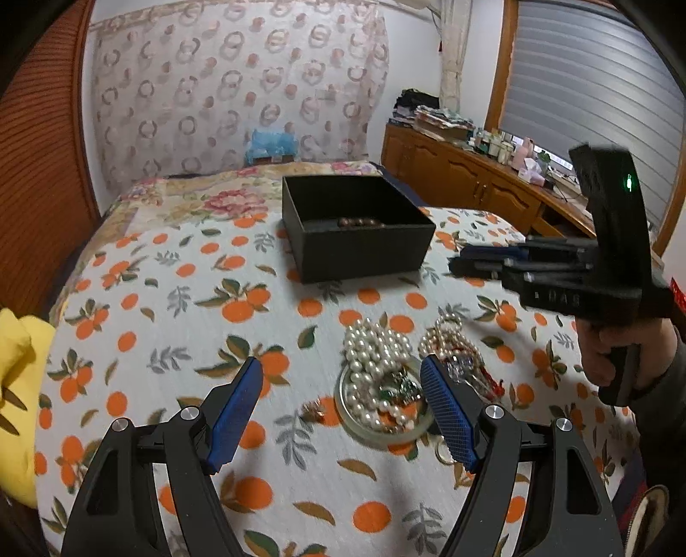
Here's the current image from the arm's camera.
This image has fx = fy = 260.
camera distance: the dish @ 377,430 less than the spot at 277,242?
Yes

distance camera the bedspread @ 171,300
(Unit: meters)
0.201m

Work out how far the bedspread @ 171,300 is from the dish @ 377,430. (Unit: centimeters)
20.0cm

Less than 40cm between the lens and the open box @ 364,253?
Yes

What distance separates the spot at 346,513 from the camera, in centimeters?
10.8cm

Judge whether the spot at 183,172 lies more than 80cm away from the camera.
Yes

